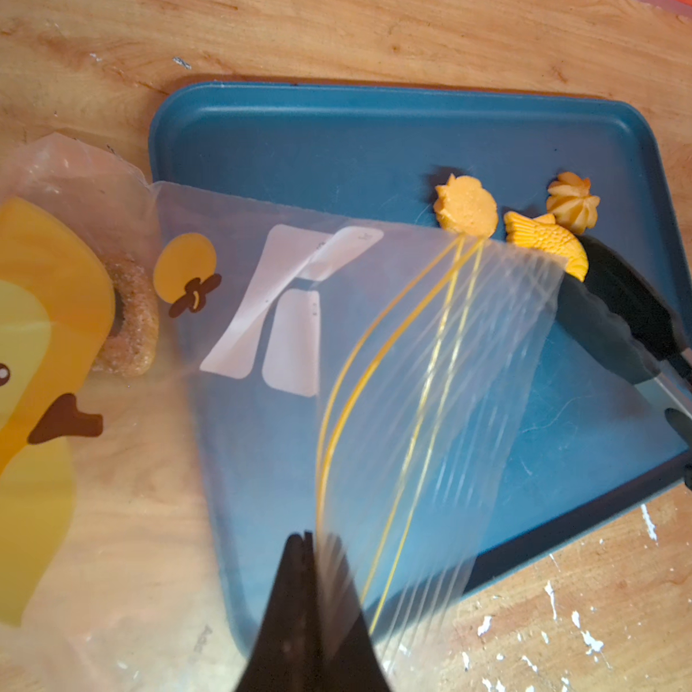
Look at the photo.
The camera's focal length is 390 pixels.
Tell me the distance from the camera to the fish seen at (546, 243).
=> Around 25.3 cm.
Looking at the swirl seen at (573, 200), how wide is it?
=> Around 3.5 cm.
From where this photo was taken, how far away is the blue tray seen at (357, 131)?
=> Around 23.0 cm.
